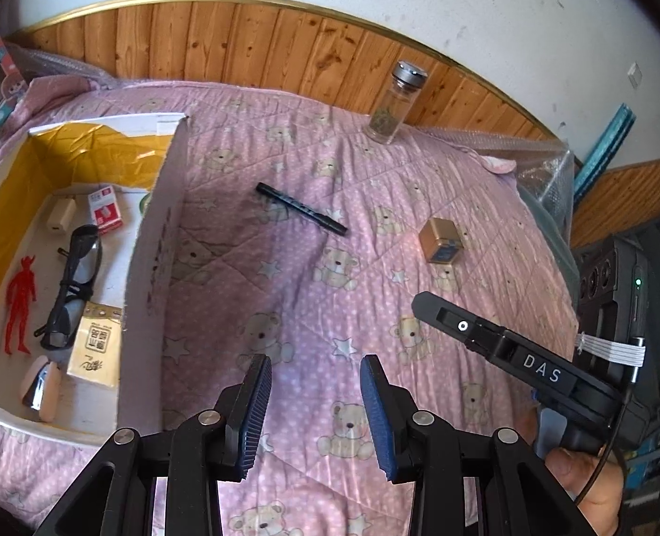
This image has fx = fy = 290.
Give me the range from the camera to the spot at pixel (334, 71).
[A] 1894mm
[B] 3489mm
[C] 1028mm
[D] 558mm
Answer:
[D]
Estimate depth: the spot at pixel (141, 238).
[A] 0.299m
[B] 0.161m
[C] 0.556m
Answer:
[B]
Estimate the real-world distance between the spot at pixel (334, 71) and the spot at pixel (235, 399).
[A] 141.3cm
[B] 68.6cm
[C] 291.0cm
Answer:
[B]
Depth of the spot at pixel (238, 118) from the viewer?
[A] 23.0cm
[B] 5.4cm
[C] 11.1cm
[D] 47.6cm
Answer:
[D]
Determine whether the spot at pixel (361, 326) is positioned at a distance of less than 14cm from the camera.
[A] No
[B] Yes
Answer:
[A]
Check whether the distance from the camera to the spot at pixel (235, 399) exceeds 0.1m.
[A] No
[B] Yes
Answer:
[A]
